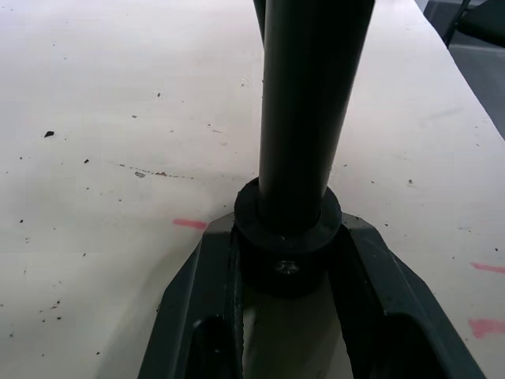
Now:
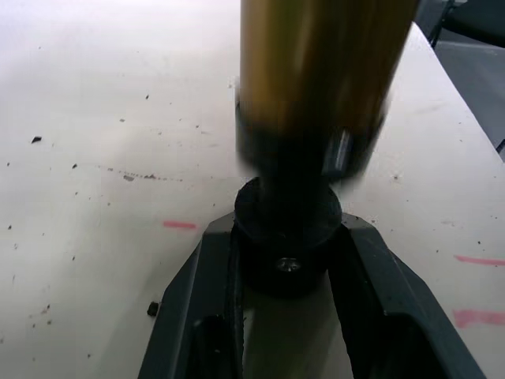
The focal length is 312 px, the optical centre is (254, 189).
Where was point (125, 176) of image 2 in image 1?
[136, 172]
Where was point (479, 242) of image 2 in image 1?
[496, 249]
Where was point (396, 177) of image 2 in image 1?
[411, 180]
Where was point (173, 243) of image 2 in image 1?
[183, 242]
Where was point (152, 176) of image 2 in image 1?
[163, 173]
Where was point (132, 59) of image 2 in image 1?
[145, 56]
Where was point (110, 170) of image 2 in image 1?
[122, 166]
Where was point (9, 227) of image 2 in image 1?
[21, 221]
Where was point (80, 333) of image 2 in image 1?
[89, 330]
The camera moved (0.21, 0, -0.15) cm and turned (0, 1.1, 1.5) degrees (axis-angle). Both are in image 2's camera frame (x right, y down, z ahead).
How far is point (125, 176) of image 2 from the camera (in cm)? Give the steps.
In image 1: (136, 172)
Lens distortion: small
Without the rotation = (136, 172) rotated by (0, -1.1, -1.5) degrees = (129, 175)
Disparity in x = 129 - 125 = 4 px, too small to triangulate
Depth ≈ 12.2 cm
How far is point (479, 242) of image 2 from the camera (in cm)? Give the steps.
In image 1: (496, 249)
Lens distortion: small
Without the rotation = (496, 249) rotated by (0, -1.1, -1.5) degrees = (488, 242)
Disparity in x = 488 - 479 = 9 px, too small to triangulate
Depth ≈ 10.7 cm
